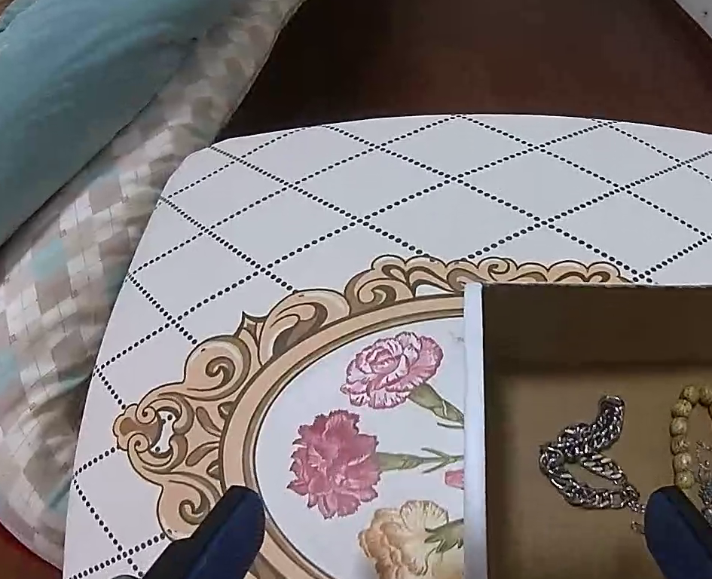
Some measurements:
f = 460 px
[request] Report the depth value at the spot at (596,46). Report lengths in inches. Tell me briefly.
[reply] 43.6 inches, roughly.
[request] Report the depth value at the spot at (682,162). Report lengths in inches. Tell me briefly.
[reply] 9.8 inches, roughly.
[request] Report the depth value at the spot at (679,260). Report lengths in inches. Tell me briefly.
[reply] 8.3 inches, roughly.
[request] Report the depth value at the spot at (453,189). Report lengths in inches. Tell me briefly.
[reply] 10.6 inches, roughly.
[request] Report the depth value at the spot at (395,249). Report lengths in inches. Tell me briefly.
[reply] 9.9 inches, roughly.
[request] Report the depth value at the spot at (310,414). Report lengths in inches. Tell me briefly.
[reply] 8.3 inches, roughly.
